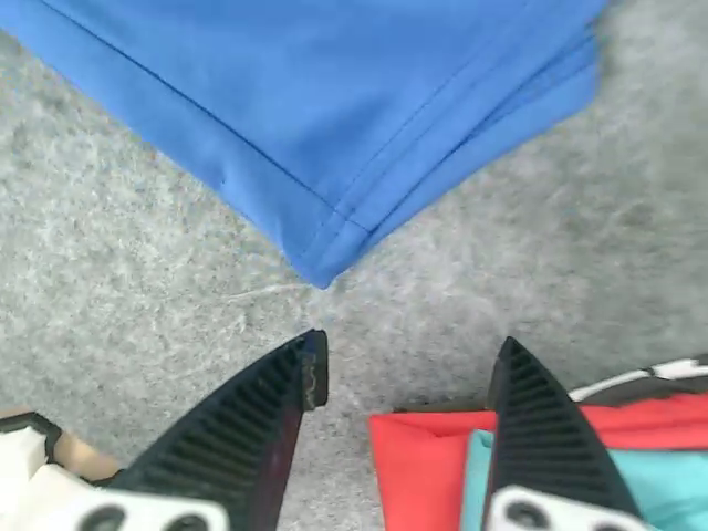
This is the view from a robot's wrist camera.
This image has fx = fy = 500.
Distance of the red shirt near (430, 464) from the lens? 21.1 centimeters.
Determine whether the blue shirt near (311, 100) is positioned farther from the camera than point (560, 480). Yep.
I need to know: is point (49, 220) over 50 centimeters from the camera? Nope.
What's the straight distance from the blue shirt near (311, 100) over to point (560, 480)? 14.6 centimeters.
